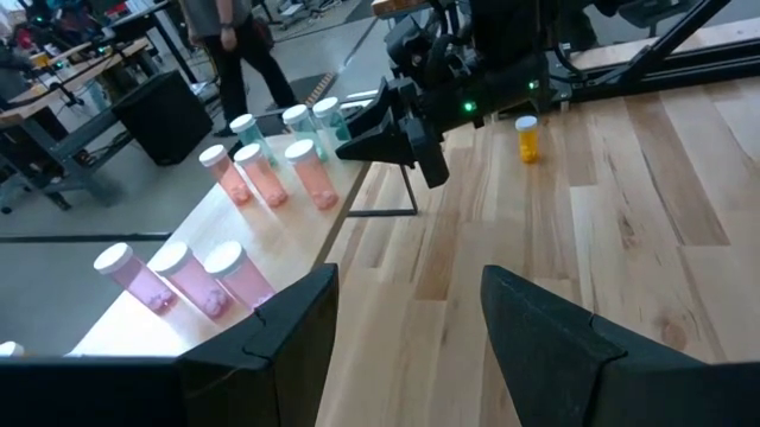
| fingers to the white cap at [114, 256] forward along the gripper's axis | 159 millimetres |
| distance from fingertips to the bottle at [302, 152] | 230 millimetres |
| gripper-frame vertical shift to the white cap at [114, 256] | 70 millimetres down |
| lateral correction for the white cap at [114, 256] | 210 millimetres to the left |
